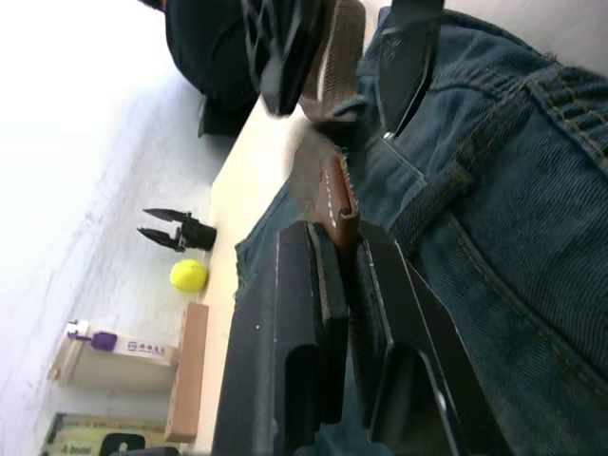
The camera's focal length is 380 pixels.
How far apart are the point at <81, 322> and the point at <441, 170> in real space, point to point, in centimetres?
About 55.3 centimetres.
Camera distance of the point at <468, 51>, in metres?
Around 0.216 metres.
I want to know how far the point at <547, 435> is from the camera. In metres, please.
I'd say 0.126 metres.
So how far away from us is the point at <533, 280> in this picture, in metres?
The depth is 0.145 metres.
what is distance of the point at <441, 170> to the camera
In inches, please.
Roughly 8.0 inches from the viewpoint.
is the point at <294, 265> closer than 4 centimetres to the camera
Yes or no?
No
